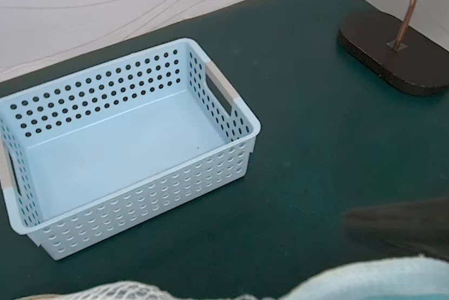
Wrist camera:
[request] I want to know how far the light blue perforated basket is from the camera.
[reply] About 0.535m.
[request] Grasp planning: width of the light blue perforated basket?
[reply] I'd put it at 0.295m.
